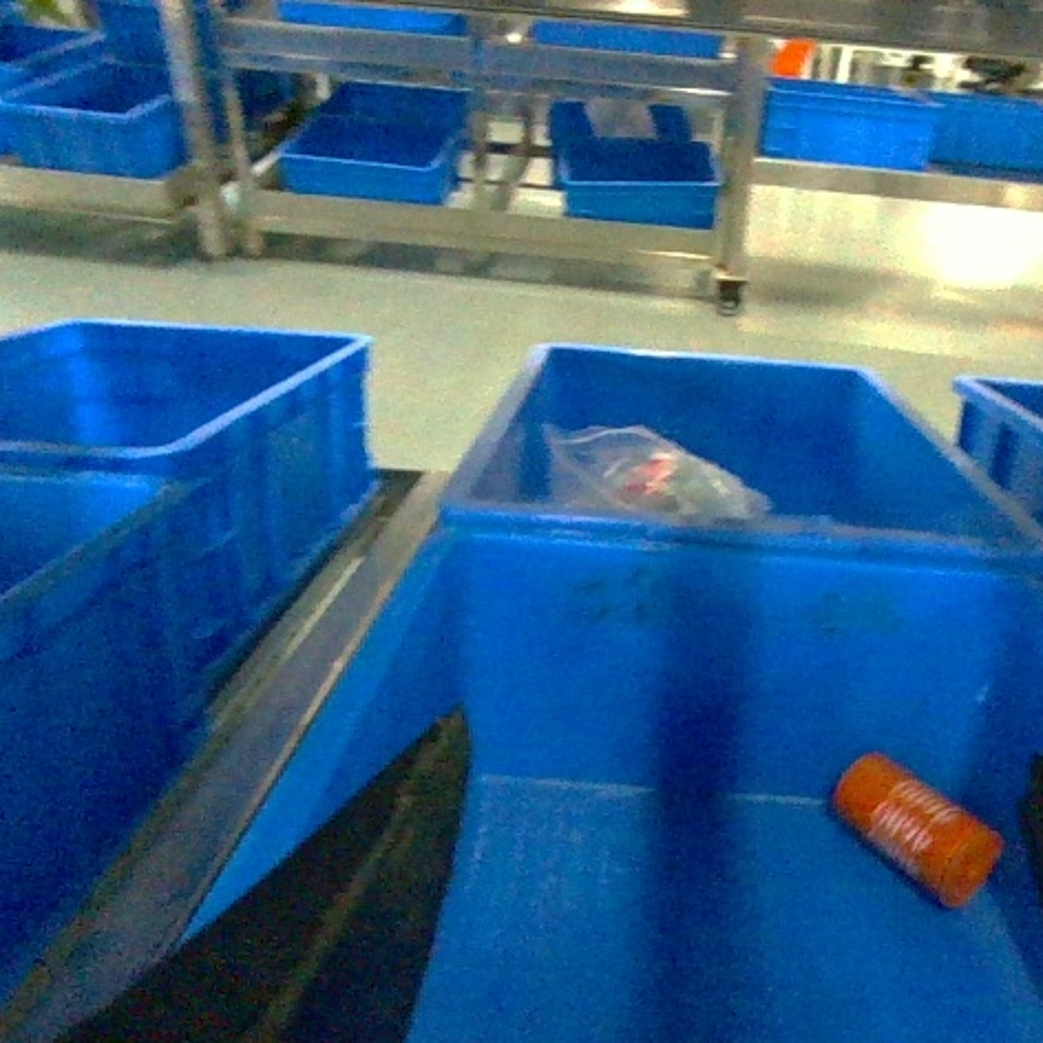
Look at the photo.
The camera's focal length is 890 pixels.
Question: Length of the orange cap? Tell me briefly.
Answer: 8.9 centimetres, roughly.

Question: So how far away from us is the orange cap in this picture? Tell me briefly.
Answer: Around 46.1 centimetres.

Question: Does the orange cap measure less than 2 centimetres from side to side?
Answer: no

